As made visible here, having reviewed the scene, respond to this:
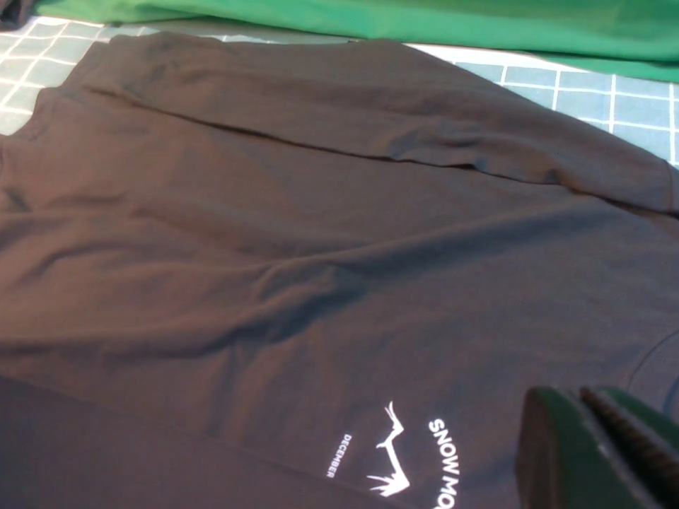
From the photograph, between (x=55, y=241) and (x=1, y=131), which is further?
(x=1, y=131)

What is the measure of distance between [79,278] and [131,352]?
0.285 ft

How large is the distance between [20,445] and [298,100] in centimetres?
36.3

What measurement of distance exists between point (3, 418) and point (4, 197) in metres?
0.220

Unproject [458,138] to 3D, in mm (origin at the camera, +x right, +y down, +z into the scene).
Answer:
(100, -98, 542)

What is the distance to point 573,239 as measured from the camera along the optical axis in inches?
18.76

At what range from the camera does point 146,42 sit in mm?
662

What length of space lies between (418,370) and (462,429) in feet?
0.158

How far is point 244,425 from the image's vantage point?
0.408 m

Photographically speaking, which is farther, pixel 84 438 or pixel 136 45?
pixel 136 45

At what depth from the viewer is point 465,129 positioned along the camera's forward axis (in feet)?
1.799

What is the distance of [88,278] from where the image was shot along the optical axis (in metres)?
0.493

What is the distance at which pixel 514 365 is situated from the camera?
1.371 feet

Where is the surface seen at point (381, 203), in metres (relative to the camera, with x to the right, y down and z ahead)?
(0.034, -0.040, 0.512)

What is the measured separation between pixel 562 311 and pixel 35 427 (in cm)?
36.3

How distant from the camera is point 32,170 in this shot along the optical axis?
1.909ft

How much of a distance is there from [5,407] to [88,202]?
0.603ft

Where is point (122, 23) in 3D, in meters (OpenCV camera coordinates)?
(-0.248, -0.263, 0.740)

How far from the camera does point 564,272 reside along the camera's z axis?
0.460 metres

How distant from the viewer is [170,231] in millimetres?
512

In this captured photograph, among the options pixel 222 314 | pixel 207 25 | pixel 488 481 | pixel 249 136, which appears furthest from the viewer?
pixel 207 25

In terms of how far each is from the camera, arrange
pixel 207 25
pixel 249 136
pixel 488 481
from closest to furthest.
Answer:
pixel 488 481 < pixel 249 136 < pixel 207 25

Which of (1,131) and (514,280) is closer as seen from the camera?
(514,280)
